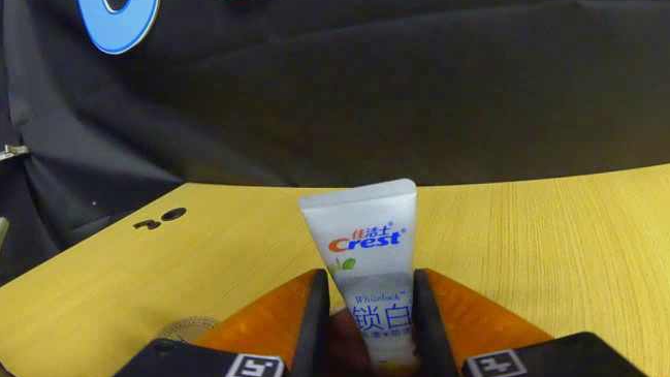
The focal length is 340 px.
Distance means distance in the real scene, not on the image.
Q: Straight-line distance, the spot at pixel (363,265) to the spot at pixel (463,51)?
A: 11.1 in
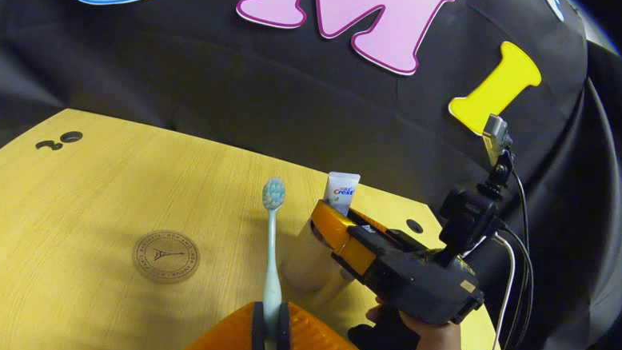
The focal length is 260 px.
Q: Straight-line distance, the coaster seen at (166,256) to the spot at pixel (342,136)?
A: 17.6 in
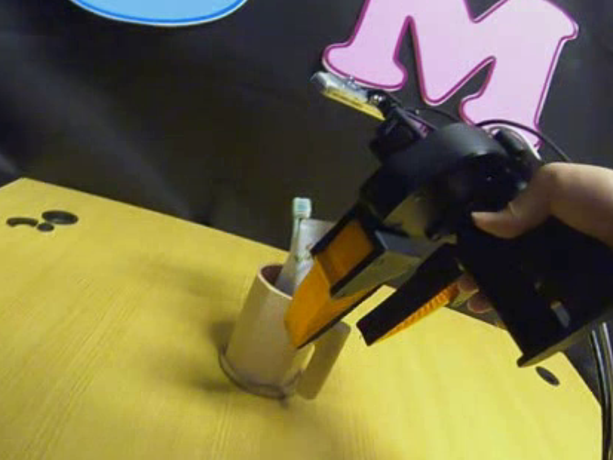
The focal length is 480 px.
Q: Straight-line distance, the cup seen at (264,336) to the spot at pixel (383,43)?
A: 19.0 in
